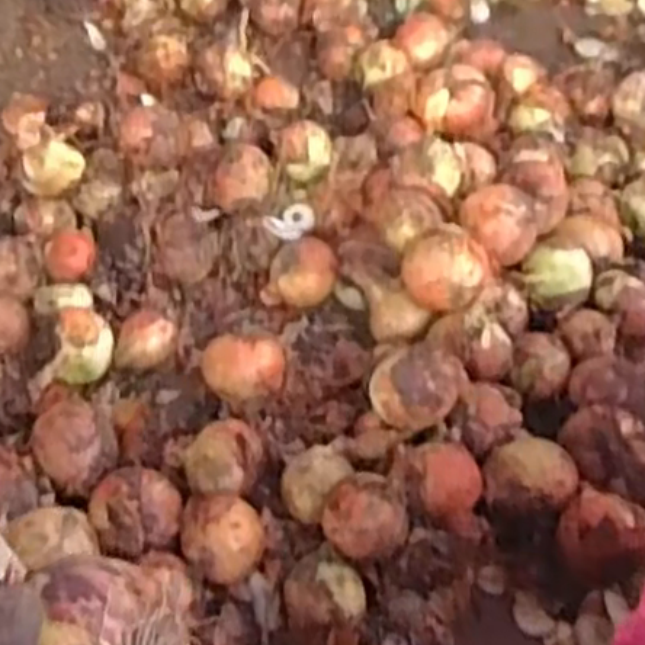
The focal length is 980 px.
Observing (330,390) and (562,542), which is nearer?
(562,542)

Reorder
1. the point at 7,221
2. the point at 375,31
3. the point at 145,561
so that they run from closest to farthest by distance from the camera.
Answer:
the point at 145,561 → the point at 7,221 → the point at 375,31

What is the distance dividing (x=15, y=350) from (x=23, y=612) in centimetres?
75.2

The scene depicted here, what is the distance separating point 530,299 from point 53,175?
569mm

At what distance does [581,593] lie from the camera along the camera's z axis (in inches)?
36.34

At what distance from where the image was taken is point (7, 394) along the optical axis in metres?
1.08

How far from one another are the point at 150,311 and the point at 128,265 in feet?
0.29

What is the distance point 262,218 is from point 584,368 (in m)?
0.40

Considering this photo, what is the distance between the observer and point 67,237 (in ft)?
3.77

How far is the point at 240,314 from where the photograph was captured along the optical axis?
1.16m

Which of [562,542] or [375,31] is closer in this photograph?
[562,542]

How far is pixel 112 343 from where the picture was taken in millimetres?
1074

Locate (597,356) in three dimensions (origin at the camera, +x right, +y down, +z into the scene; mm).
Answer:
(285, 35, 1029)

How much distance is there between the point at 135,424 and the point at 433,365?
32.4 cm

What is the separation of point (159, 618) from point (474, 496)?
0.56 meters

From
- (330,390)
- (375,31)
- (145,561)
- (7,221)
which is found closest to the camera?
(145,561)

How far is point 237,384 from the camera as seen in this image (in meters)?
1.03

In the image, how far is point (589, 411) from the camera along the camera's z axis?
3.195ft

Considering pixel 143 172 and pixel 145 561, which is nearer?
pixel 145 561

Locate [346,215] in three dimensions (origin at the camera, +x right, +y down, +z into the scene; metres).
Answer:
(0.028, -0.129, 1.177)

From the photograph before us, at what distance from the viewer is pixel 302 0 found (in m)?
1.43

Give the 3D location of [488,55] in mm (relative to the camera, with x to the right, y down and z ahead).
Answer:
(220, -354, 1296)

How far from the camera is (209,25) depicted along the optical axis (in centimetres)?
147.3
